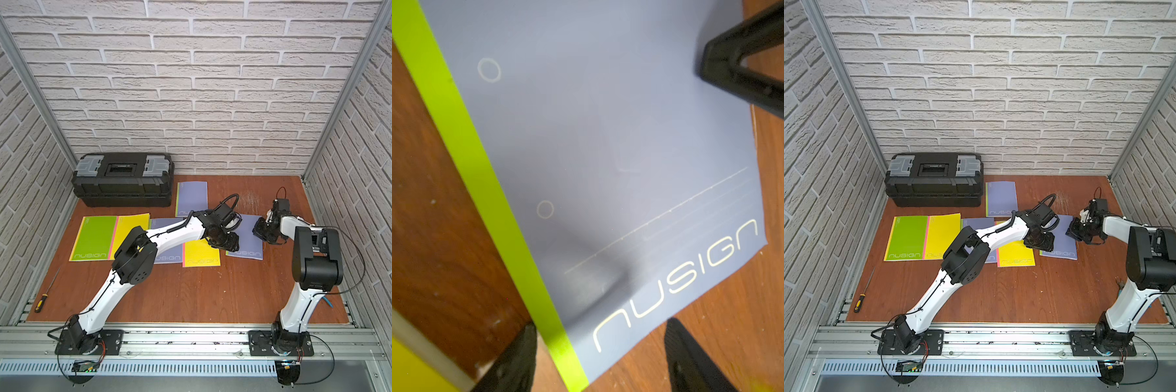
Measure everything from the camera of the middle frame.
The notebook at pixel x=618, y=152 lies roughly 7.1 cm from the fingertips.
